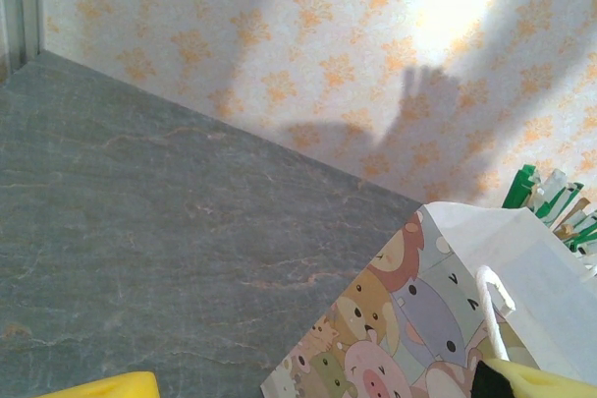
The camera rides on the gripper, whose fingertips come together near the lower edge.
depth from camera for the white paper bag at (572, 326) around 25.8 cm
Which way, and how far, should the hand shift sideways to be centered on the white paper bag? right: 17.4 cm
